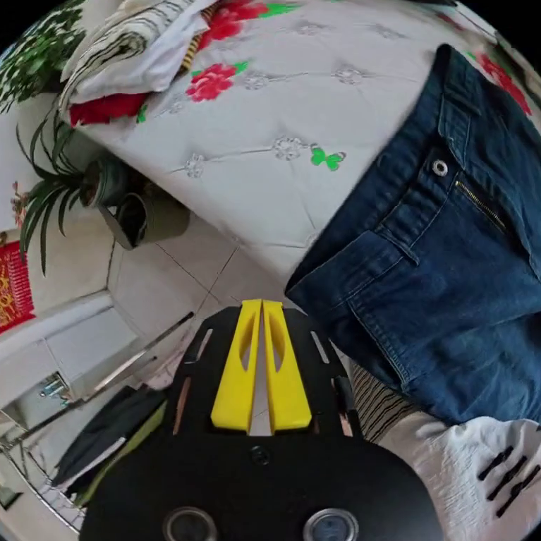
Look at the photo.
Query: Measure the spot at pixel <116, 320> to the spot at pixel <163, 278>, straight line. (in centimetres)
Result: They're about 86.4 centimetres apart.
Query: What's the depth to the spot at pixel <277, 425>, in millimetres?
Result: Roughly 53 millimetres from the viewpoint.
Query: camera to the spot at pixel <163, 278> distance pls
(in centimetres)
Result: The depth is 131.8 centimetres.
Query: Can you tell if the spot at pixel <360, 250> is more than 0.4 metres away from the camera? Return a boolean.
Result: False
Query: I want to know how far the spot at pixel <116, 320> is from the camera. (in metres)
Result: Around 1.534 metres.
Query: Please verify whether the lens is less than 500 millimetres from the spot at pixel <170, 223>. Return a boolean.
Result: False
